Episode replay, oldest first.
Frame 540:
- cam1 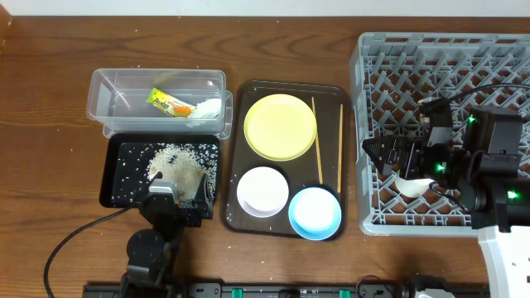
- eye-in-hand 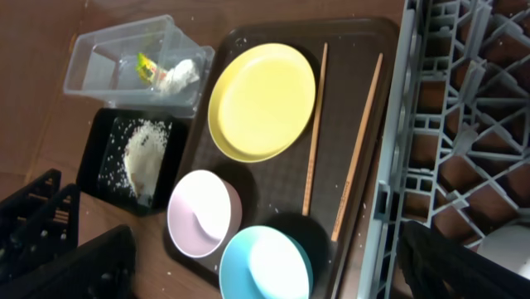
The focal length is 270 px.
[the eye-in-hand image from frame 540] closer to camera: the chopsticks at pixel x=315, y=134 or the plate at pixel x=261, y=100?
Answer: chopsticks
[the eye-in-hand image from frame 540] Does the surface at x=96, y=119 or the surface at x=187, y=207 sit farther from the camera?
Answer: surface at x=96, y=119
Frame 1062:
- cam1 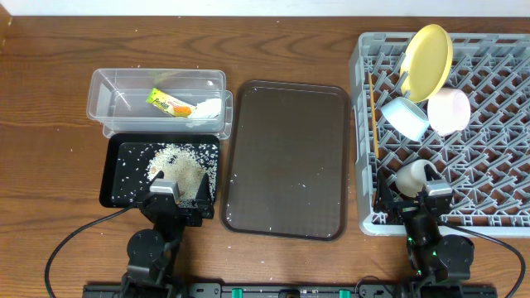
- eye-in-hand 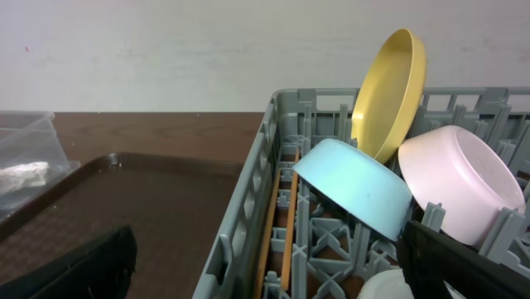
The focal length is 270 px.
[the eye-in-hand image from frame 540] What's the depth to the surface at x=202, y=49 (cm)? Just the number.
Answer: 49.7
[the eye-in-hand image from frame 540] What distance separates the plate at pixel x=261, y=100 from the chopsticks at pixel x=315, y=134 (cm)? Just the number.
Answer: 10.9
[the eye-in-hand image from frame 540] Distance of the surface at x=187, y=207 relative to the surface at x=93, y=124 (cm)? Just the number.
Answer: 34.5
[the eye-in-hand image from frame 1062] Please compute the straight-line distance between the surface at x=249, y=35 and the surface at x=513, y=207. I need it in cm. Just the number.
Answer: 48.4
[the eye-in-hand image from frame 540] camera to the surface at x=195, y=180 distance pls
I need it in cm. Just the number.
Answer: 40.1
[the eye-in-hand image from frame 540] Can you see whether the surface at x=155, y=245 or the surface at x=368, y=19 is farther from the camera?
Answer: surface at x=155, y=245
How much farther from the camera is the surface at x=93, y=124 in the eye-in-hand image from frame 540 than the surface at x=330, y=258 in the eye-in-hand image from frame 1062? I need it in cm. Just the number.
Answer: 33.1
